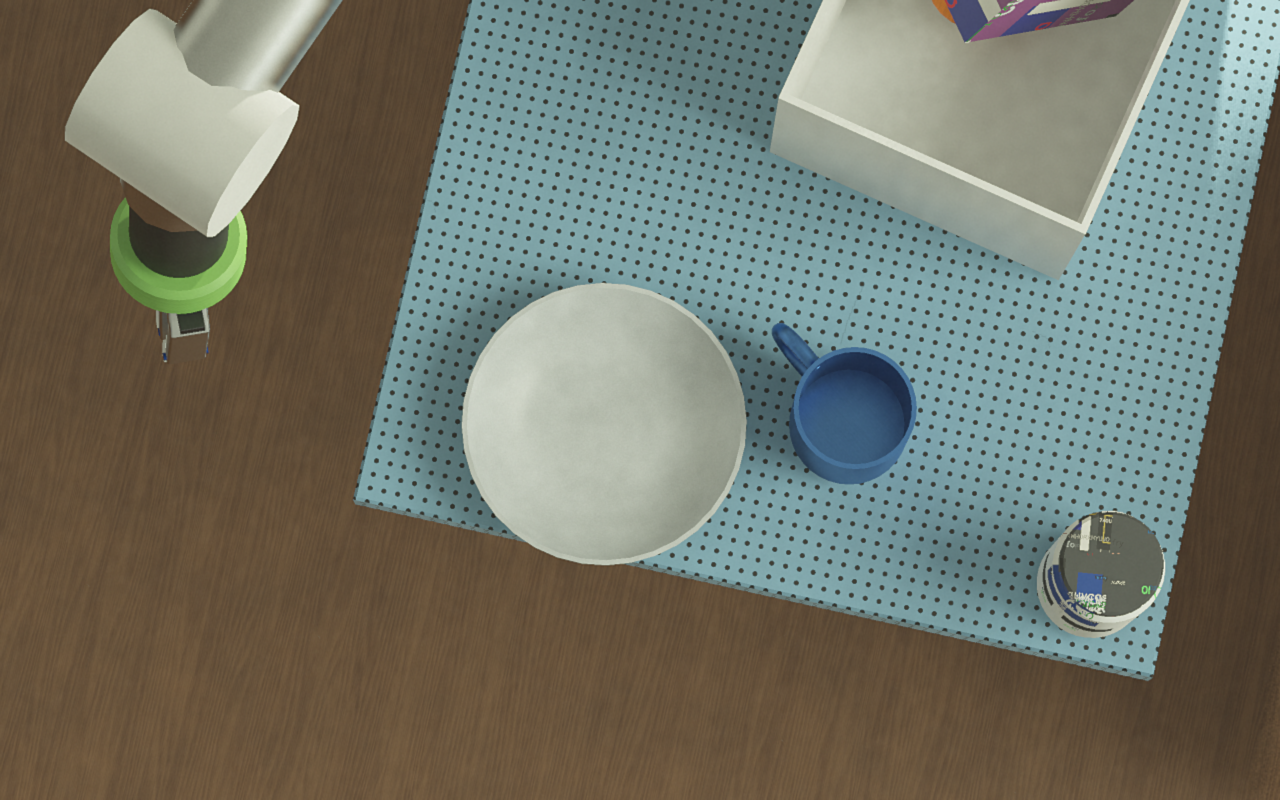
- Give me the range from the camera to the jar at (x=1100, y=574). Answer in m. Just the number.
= 2.75
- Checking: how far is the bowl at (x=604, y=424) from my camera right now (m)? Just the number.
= 2.89
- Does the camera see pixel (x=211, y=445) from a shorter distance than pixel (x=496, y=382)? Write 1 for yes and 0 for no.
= 0
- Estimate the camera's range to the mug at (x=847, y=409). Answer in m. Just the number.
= 2.89
